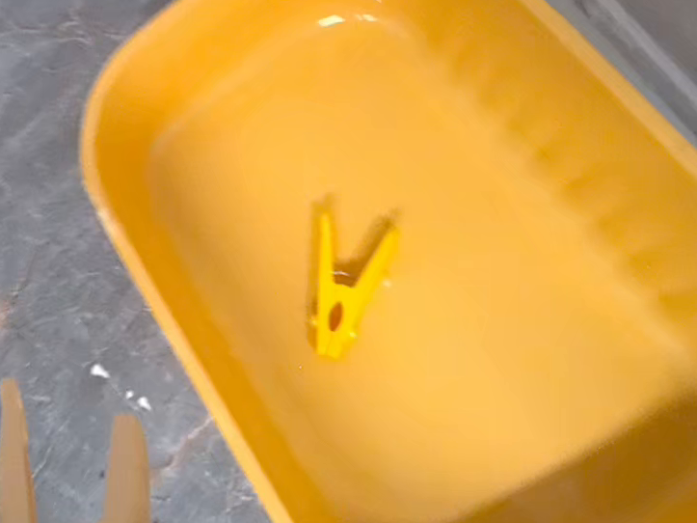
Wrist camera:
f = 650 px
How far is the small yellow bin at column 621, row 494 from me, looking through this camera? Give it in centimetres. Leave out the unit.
29.6
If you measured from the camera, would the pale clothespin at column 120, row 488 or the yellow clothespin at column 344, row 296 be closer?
pale clothespin
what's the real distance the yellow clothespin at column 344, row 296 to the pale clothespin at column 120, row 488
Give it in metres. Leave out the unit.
0.203
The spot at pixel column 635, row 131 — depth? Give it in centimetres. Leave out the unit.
25.6
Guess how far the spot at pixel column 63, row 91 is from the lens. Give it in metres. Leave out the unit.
0.306
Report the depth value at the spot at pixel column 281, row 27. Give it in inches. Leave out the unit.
11.8
